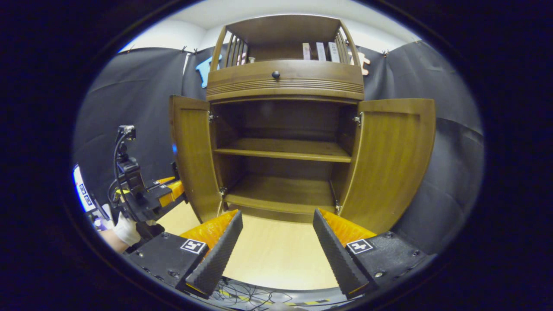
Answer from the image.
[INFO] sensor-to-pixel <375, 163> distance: 29cm
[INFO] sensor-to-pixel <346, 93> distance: 35cm
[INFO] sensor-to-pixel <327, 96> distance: 37cm
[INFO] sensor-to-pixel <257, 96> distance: 41cm
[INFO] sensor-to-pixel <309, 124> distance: 75cm
